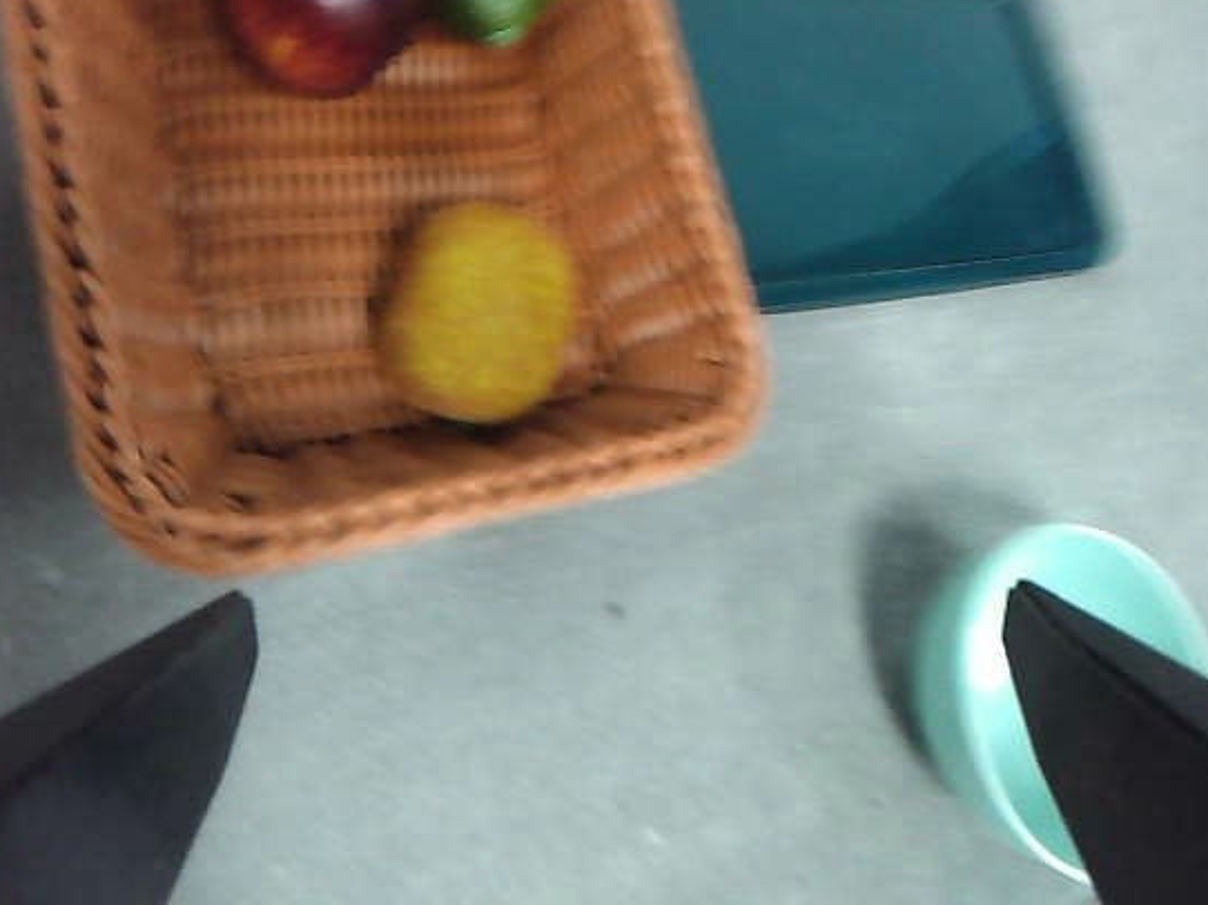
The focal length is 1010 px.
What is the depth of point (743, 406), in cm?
31.8
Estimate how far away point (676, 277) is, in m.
0.34
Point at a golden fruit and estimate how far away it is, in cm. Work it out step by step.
Position in the image: (480, 308)
Edges: (453, 420), (507, 206)
Apparent size = sqrt((507 - 453)^2 + (420 - 206)^2) = 221 px
Real size ≈ 6.8 cm
Depth = focal length * real size / apparent size = 1010 * 6.8 / 221 = 31.1 cm
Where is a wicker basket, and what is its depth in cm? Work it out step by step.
Position in the image: (712, 313)
Edges: (33, 217), (696, 104)
Apparent size = sqrt((696 - 33)^2 + (217 - 104)^2) = 673 px
Real size ≈ 19.8 cm
Depth = focal length * real size / apparent size = 1010 * 19.8 / 673 = 29.7 cm
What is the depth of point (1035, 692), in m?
0.11
